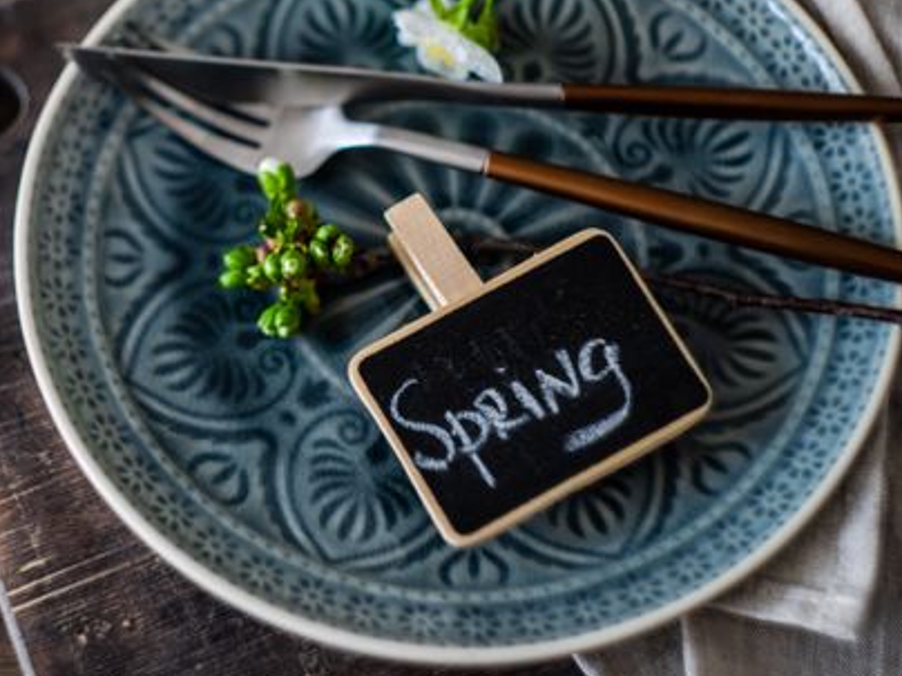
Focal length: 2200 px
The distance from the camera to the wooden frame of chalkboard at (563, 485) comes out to 49.6 centimeters.
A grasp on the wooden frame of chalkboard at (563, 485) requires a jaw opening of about 6.8 centimeters.
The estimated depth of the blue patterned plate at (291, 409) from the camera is 53.4 centimeters.
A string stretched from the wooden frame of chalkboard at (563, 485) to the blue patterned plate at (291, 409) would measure 7.3 centimeters.
